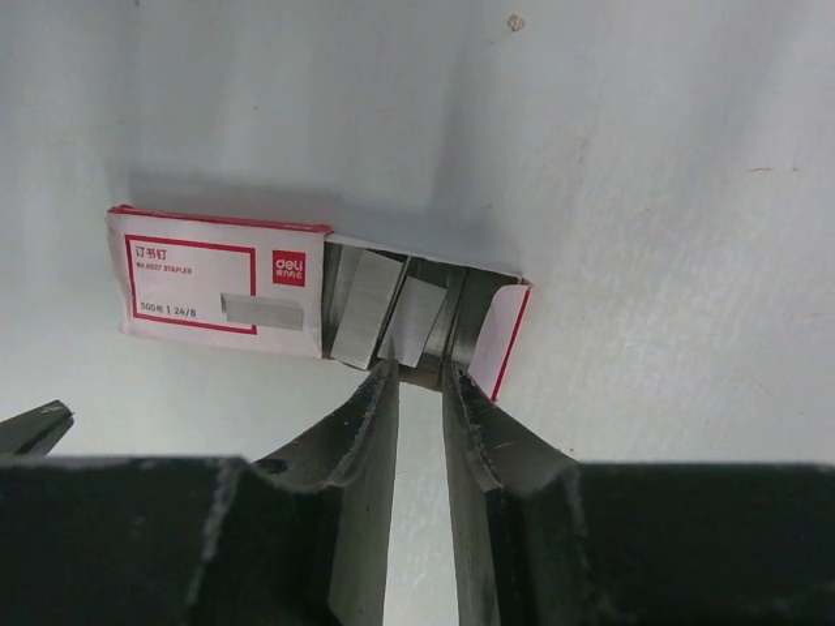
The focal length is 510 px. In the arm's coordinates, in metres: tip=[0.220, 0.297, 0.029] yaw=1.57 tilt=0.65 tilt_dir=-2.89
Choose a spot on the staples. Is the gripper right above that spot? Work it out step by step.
Staples: at (372, 308)
Spot straight below the gripper: (422, 368)
Error right in the image: about -0.015 m
Error up in the image: about 0.018 m
Image right, in the arm's axes = (cos(yaw), sin(yaw)) = (cos(1.57), sin(1.57)) = (0.001, 1.000)
Image up, in the arm's axes = (-sin(yaw), cos(yaw)) = (-1.000, 0.001)
Move = error right * image right + error up * image up = -0.015 * (0.001, 1.000) + 0.018 * (-1.000, 0.001) = (-0.018, -0.015) m
New position = tip + move = (0.220, 0.297) + (-0.018, -0.015) = (0.202, 0.282) m
Distance to move = sqrt((-0.018)^2 + (-0.015)^2) = 0.023 m
Lined up (within 0.02 m)? 0.023 >= 0.02, so no
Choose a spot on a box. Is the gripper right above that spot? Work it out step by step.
Box: at (215, 281)
Spot straight below the gripper: (422, 368)
Error right in the image: about -0.061 m
Error up in the image: about 0.026 m
Image right, in the arm's axes = (cos(yaw), sin(yaw)) = (cos(1.57), sin(1.57)) = (0.001, 1.000)
Image up, in the arm's axes = (-sin(yaw), cos(yaw)) = (-1.000, 0.001)
Move = error right * image right + error up * image up = -0.061 * (0.001, 1.000) + 0.026 * (-1.000, 0.001) = (-0.026, -0.061) m
New position = tip + move = (0.220, 0.297) + (-0.026, -0.061) = (0.194, 0.236) m
Distance to move = sqrt((-0.026)^2 + (-0.061)^2) = 0.066 m
Lined up (within 0.02 m)? 0.066 >= 0.02, so no
